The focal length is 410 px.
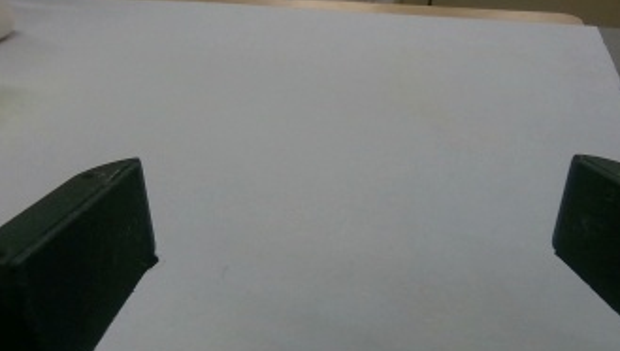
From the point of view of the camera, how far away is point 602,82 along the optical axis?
0.268m

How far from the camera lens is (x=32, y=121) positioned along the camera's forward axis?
28.4cm

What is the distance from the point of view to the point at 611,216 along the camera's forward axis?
75mm

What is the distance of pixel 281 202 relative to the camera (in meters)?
0.200

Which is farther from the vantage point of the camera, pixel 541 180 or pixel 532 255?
pixel 541 180

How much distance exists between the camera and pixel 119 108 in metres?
0.291

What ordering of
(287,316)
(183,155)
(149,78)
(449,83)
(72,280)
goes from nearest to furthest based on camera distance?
(72,280) < (287,316) < (183,155) < (449,83) < (149,78)

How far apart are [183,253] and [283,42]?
24.8 centimetres

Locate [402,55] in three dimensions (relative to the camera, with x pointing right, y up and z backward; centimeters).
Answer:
(7.5, 9.6, -32.8)

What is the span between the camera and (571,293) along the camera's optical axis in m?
0.147

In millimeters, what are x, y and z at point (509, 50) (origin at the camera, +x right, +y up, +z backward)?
(160, 101, -323)

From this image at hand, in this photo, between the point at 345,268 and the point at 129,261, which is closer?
the point at 129,261

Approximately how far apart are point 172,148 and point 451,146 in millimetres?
162

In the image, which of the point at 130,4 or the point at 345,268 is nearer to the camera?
the point at 345,268

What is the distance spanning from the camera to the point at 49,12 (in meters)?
0.496

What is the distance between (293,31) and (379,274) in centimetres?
29.5

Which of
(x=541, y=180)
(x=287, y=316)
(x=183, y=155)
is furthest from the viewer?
(x=183, y=155)

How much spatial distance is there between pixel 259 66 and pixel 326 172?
0.150 meters

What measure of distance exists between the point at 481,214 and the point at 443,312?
0.057 metres

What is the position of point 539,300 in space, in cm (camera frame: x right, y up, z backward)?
(8.4, -4.6, -14.6)

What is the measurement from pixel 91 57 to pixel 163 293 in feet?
0.959

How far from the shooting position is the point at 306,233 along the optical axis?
0.600 ft

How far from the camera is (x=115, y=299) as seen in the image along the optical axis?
77 mm
